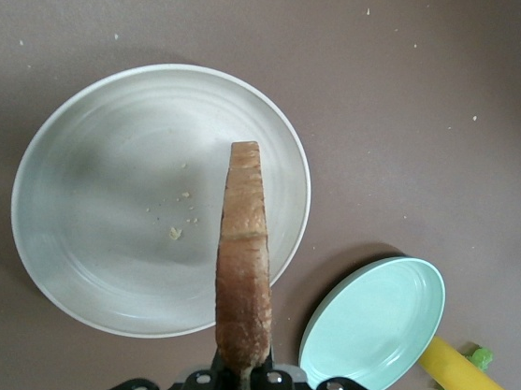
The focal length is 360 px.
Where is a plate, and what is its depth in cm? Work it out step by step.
Location: (108, 220)
Edges: (35, 285), (282, 114)
Apparent size = sqrt((282 - 35)**2 + (285 - 114)**2) = 300 px
Real size ~ 19.1 cm
Depth = focal length * real size / apparent size = 360 * 19.1 / 300 = 22.9 cm
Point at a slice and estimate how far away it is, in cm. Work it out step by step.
Location: (244, 267)
Edges: (218, 259), (267, 259)
Apparent size = 267 - 218 = 49 px
Real size ~ 1.7 cm
Depth = focal length * real size / apparent size = 360 * 1.7 / 49 = 12.5 cm
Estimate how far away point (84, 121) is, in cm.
20.9
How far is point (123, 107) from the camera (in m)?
0.217
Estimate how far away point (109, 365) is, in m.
0.295
